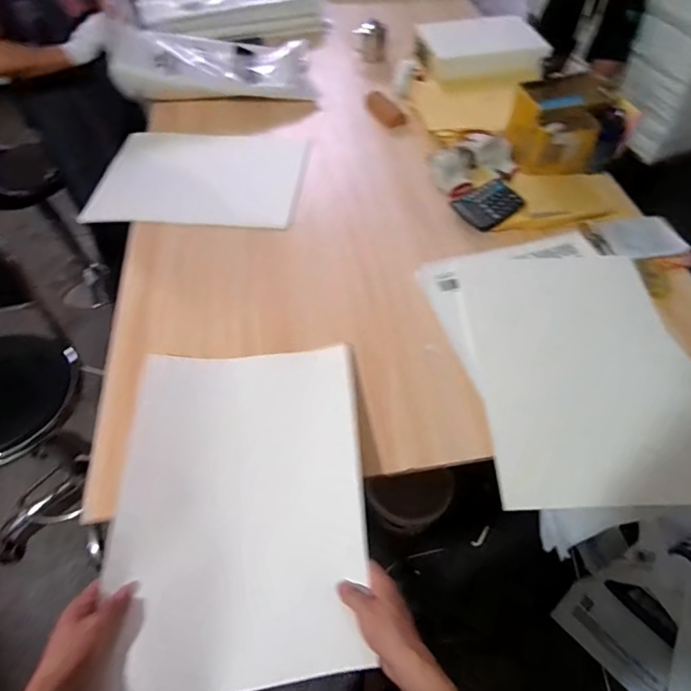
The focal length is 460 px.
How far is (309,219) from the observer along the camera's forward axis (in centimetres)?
112.1

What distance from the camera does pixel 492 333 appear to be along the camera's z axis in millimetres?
905

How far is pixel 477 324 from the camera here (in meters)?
0.92

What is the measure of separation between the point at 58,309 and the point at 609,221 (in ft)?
5.48

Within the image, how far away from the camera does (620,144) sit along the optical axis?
1127 mm

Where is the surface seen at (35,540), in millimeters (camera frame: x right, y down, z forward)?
(-952, 599, 1423)

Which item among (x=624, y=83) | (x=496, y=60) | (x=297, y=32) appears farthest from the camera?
(x=624, y=83)

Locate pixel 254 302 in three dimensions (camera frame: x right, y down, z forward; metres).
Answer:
(-0.189, -0.090, 0.970)

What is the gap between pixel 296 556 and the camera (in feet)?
2.30

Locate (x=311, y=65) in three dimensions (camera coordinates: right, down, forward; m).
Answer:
(-0.109, -0.916, 1.527)

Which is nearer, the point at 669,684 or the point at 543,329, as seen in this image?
the point at 543,329

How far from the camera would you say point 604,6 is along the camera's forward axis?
6.491 ft

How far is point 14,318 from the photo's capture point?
1743 millimetres

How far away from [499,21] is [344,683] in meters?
1.96

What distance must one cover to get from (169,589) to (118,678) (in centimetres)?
10.7

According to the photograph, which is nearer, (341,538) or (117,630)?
(117,630)

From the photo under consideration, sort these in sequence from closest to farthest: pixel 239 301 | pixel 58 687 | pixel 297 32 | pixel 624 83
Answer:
pixel 58 687 → pixel 239 301 → pixel 297 32 → pixel 624 83

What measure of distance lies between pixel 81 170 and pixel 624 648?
2.26m

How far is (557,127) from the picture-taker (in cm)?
109.2

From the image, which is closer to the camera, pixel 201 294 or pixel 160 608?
pixel 160 608

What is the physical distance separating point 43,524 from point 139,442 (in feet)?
3.37

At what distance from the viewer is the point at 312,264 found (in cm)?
103.0

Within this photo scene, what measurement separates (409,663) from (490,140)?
117.8 centimetres
